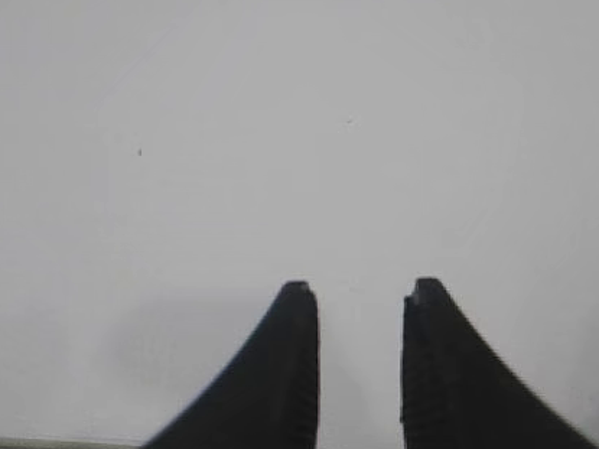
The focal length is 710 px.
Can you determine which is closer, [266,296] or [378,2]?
[266,296]

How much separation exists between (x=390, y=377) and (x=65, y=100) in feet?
0.92

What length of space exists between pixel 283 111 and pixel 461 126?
10.5 centimetres

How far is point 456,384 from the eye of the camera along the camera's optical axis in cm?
8.5

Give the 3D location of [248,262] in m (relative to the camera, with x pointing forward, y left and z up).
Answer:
(0.341, 0.024, -0.017)

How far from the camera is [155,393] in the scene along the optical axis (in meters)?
0.30

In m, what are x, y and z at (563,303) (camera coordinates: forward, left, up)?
(0.299, -0.112, -0.034)

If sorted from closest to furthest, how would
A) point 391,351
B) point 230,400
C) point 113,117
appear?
point 230,400 → point 391,351 → point 113,117

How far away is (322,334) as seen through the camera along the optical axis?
0.31 metres

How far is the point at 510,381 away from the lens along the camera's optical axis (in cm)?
8.6

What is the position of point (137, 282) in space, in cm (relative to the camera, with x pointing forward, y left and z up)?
(34.4, 7.5, -2.6)

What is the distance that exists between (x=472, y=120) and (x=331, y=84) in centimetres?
9.2

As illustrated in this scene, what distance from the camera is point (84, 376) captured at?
31.5 cm

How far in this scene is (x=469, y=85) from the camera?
407 mm

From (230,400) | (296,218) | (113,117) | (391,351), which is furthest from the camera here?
(113,117)

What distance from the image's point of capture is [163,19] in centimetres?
50.6

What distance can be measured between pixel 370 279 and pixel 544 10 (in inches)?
9.65

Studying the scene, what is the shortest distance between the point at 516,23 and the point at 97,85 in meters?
0.27

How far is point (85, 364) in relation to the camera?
31.9cm

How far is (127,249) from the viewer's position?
1.182ft

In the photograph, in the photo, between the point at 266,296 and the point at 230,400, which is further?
the point at 266,296

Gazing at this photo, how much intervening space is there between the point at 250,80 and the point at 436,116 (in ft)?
0.40

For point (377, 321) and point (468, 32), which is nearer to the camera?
point (377, 321)
